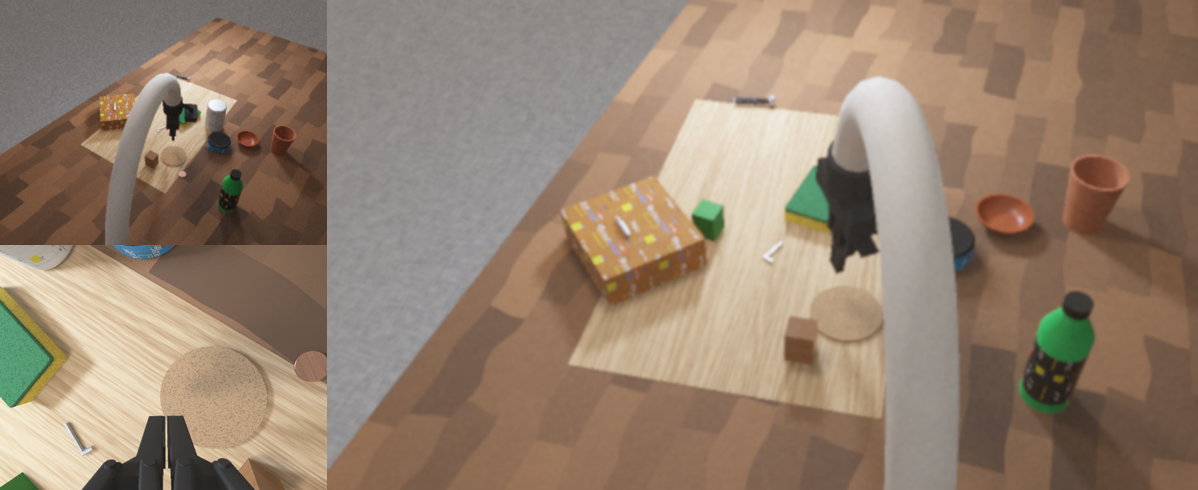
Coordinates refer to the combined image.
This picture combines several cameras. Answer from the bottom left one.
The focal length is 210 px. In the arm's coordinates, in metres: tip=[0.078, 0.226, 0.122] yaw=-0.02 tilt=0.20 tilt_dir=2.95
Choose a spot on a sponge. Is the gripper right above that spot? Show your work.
Sponge: pixel (24, 354)
Where the gripper would land: (178, 401)
Error right in the picture ≈ -0.143 m
Error up in the picture ≈ 0.046 m
Picture right, in the arm's axes = (cos(yaw), sin(yaw)) = (cos(-0.02), sin(-0.02)) = (1.000, -0.020)
Picture up, in the arm's axes = (-sin(yaw), cos(yaw)) = (0.020, 1.000)
Move = error right × picture right + error up × picture up = -0.143 × (1.000, -0.020) + 0.046 × (0.020, 1.000) = (-0.142, 0.049) m
New position = tip + move = (0.078, 0.226) + (-0.142, 0.049) = (-0.064, 0.275) m
Distance to move = √((-0.142)² + 0.049²) = 0.150 m
Lined up (within 0.02 m)? 0.150 ≥ 0.02, so no
